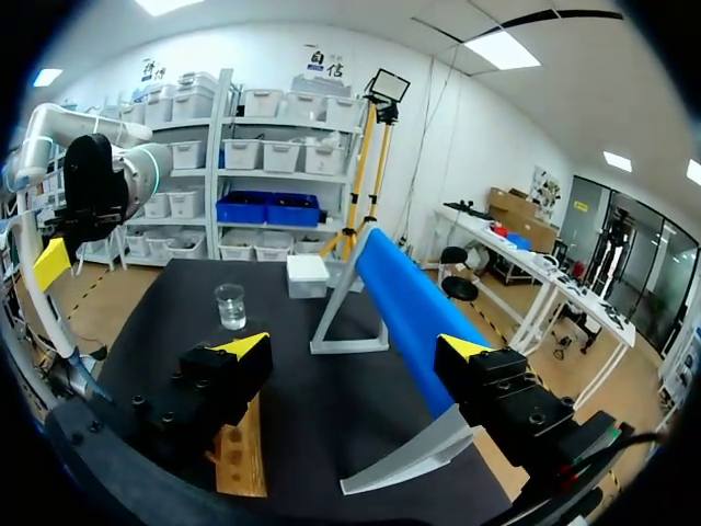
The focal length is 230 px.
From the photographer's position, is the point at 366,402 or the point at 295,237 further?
the point at 295,237

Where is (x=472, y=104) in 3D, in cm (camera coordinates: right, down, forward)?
(153.0, -196.6, 225.6)

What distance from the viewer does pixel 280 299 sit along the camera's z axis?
1.870ft

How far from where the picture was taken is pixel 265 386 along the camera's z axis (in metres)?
0.334

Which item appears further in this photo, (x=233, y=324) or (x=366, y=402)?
(x=233, y=324)

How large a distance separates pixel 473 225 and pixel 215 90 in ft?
8.770

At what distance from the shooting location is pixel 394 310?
0.230 meters

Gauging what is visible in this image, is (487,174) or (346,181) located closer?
(346,181)

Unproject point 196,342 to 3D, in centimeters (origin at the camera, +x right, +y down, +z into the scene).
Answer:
(-33.0, 18.1, 37.3)

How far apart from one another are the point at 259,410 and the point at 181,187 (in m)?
2.446

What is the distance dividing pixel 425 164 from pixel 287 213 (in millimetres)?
1701

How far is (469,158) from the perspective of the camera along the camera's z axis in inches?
101.27

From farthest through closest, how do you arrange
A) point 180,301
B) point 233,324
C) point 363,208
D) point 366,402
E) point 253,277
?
point 363,208
point 253,277
point 180,301
point 233,324
point 366,402

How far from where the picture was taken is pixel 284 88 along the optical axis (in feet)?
5.700

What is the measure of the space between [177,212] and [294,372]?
1885 mm

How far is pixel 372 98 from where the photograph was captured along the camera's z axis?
54.54 inches

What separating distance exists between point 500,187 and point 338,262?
326.0 centimetres

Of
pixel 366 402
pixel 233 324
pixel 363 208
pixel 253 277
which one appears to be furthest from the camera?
pixel 363 208

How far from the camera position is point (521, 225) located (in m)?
2.430

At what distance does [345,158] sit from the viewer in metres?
2.113

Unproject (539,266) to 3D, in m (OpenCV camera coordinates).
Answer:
(1.307, 0.081, 1.257)

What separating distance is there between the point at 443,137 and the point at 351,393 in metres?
2.818

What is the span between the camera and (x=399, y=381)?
1.275ft
